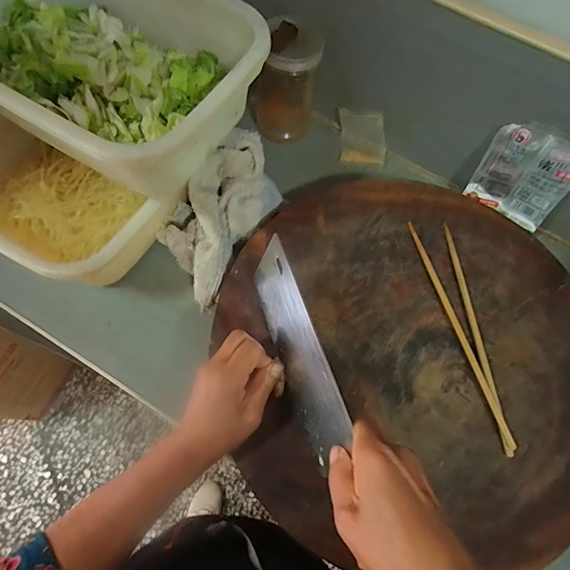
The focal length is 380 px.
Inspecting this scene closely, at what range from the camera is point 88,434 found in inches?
43.38

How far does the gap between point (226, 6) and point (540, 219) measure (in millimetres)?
459

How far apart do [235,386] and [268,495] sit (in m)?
0.115

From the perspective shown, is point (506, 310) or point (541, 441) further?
point (506, 310)

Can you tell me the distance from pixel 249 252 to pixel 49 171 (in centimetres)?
26.2

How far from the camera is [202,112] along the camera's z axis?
32.5 cm

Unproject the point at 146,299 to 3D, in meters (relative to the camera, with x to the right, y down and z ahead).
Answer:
(-0.169, 0.018, 0.468)

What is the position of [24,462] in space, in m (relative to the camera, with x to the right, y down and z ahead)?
(-0.706, 0.482, 1.041)

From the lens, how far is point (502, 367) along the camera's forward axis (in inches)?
16.98

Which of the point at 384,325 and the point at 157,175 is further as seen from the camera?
the point at 384,325

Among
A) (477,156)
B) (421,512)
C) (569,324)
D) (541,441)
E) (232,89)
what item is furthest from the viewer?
(477,156)

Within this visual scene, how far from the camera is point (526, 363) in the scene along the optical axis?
43.5cm

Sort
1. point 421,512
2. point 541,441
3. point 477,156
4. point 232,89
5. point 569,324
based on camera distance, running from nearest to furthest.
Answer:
point 421,512, point 232,89, point 541,441, point 569,324, point 477,156

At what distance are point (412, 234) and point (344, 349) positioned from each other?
0.171 metres

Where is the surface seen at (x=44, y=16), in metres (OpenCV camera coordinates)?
(-0.258, -0.288, 0.412)

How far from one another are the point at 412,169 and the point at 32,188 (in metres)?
0.511

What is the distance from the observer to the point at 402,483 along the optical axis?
0.791 feet

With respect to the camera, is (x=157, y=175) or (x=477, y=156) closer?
(x=157, y=175)

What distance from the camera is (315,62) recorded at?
0.469 meters

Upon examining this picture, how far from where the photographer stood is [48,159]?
47.0cm

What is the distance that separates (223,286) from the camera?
446 mm

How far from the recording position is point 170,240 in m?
0.464

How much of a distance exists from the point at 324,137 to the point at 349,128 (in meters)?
0.039
